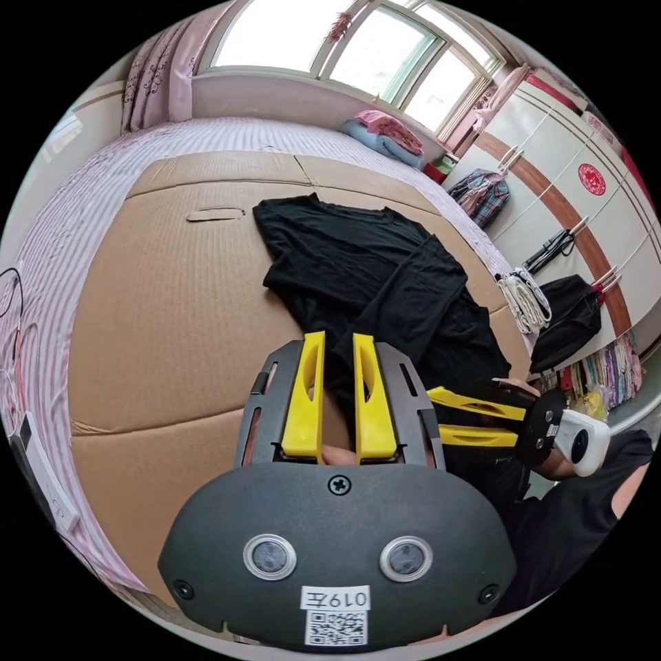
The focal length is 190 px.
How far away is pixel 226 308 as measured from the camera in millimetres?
299

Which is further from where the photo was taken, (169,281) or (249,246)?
(249,246)

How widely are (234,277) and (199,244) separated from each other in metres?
0.134

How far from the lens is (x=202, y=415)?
0.218 m

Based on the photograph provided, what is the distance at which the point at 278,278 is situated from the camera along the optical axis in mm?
330

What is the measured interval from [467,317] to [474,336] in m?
0.073

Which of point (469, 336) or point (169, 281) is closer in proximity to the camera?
point (169, 281)

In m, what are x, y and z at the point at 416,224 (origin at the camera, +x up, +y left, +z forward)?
(0.477, -0.359, 0.708)

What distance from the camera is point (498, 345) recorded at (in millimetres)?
579

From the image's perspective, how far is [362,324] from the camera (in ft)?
1.190

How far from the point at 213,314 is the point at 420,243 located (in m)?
0.705

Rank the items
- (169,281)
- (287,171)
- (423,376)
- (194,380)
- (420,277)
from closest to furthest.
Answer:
(194,380), (169,281), (423,376), (420,277), (287,171)

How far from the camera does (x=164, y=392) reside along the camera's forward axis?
207 mm

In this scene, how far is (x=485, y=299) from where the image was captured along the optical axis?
689mm

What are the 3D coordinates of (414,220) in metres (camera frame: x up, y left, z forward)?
(0.536, -0.376, 0.764)

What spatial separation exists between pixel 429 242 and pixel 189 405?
0.878 m

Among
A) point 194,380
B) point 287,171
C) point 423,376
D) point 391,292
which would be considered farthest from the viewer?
point 287,171

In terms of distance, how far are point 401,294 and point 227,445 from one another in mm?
462

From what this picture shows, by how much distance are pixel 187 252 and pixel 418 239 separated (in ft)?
2.463

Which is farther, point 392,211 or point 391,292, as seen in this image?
point 392,211

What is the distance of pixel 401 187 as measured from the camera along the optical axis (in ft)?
3.165

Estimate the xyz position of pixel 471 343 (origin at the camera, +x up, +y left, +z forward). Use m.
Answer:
(-0.021, -0.403, 0.479)

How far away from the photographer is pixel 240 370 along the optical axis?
26.6 cm
